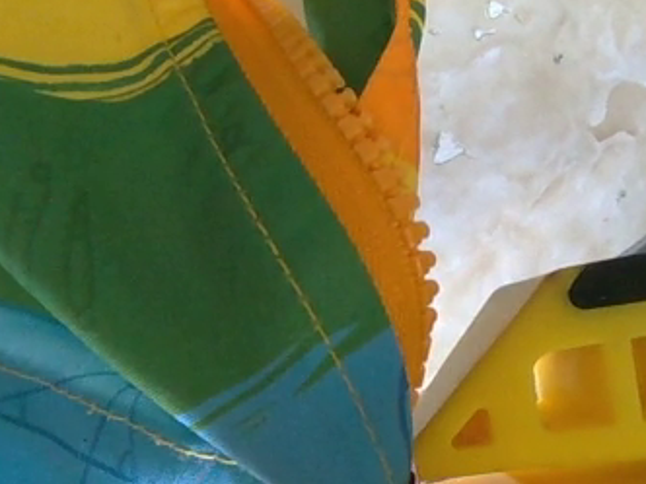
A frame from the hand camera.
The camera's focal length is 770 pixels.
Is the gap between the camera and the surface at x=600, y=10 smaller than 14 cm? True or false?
false
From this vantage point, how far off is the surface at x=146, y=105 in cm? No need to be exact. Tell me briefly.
It's roughly 9 cm from the lens.
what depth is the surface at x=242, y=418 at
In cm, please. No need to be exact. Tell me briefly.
8 cm or so.
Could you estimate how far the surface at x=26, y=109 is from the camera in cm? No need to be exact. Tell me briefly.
That's 9 cm.
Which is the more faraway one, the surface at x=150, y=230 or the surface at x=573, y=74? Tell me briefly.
Looks like the surface at x=573, y=74.
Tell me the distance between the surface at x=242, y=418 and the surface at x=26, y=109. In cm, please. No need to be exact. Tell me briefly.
I'd say 4 cm.
